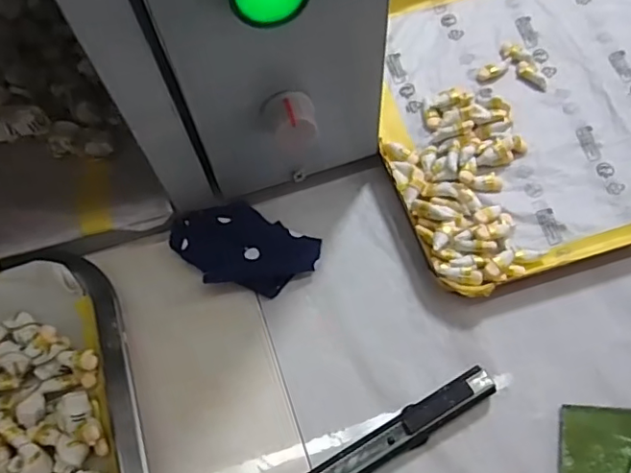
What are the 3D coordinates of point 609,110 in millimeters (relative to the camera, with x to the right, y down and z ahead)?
(167, -69, 326)

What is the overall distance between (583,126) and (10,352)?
0.323 metres

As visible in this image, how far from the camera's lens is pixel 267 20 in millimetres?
203

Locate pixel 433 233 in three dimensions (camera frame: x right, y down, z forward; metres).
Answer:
(0.062, 0.000, 0.291)

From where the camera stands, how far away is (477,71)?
345 mm

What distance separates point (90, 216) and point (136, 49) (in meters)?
0.115

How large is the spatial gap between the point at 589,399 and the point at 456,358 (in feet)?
0.210

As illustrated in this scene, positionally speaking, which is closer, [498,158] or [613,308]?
[613,308]

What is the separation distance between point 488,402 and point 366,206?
0.397ft

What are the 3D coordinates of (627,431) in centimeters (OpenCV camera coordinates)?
(14.3, 9.0, 24.4)

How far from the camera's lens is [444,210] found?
29.2 centimetres

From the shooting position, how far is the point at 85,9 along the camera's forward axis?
193mm

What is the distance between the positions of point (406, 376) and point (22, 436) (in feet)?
0.584

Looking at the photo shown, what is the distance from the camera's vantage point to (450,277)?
0.276 m

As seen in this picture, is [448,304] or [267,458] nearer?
[267,458]

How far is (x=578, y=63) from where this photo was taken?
1.123 feet

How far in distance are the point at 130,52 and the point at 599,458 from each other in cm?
25.5

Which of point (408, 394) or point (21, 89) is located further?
point (21, 89)

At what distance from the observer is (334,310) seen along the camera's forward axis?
28.7 centimetres

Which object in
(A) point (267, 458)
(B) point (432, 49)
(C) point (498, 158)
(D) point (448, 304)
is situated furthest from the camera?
(B) point (432, 49)

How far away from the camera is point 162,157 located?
261 millimetres

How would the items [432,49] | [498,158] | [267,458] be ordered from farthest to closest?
[432,49] → [498,158] → [267,458]

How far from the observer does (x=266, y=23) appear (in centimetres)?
20.4
